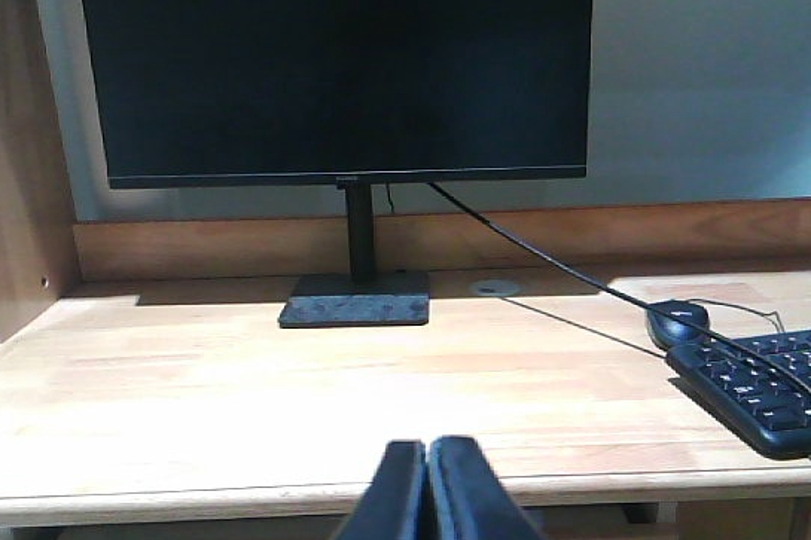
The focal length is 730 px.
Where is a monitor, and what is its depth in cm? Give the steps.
Location: (348, 82)
Endpoints: (104, 150), (585, 150)
Size in the image = 585 - 104 = 481 px
Actual size ~ 54.7 cm
Depth = focal length * actual size / size in the image = 730 * 54.7 / 481 = 83.0 cm
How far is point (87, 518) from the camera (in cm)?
53.4
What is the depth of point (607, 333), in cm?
80.3
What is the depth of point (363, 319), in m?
0.847
